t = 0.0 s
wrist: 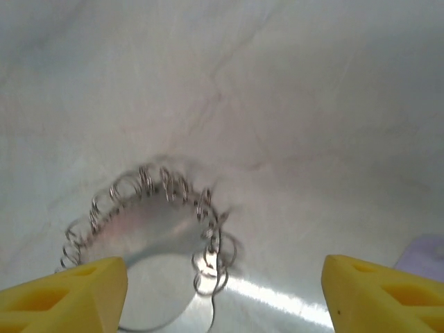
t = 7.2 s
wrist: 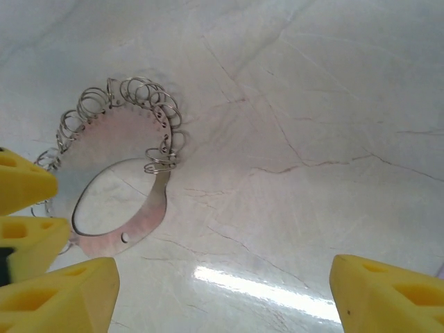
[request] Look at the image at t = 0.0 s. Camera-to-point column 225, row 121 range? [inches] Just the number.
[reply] 7.2
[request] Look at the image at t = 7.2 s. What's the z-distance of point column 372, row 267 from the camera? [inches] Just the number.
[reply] 3.1
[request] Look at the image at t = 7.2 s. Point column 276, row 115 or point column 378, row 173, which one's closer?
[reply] point column 378, row 173
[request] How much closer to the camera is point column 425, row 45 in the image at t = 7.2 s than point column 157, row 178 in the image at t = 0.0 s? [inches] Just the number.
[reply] 3.1
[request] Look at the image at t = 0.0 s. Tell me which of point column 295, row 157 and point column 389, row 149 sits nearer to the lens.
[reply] point column 389, row 149
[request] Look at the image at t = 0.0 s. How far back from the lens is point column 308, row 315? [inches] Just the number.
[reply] 5.9
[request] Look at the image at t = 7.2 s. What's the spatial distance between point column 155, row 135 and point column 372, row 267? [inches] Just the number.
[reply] 6.8
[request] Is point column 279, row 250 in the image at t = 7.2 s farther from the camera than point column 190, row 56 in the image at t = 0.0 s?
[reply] No.
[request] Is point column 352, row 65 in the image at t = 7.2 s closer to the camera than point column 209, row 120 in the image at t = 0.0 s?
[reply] Yes.
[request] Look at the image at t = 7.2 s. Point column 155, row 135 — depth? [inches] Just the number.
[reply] 8.3
